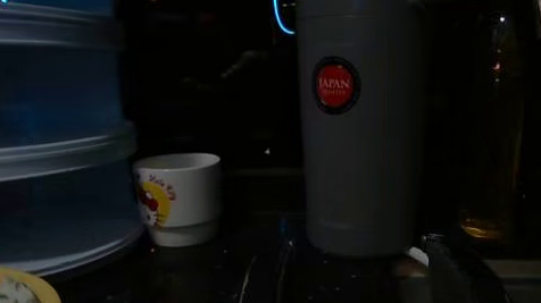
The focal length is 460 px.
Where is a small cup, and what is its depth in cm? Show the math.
Pixel: (179, 185)
Endpoints: (139, 205), (219, 195)
Span in the image = √((219 − 139)² + (205 − 195)²) = 81 px
Physical span ≈ 7.7 cm
Depth = focal length × physical span ÷ span in the image = 460 × 7.7 ÷ 81 = 43.7 cm
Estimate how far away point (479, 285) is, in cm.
8.2
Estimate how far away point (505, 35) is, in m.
0.43
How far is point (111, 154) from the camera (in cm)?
40.7
